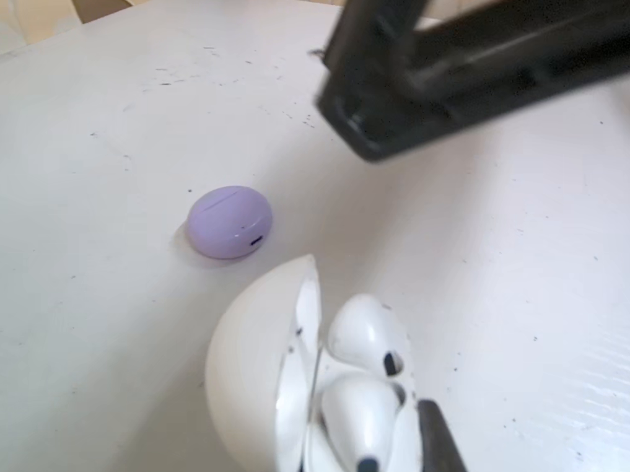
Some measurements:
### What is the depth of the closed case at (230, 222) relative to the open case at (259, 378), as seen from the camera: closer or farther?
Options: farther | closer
farther

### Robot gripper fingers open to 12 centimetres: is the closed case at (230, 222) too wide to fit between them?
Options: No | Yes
No

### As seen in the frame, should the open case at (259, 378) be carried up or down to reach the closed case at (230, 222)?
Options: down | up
up

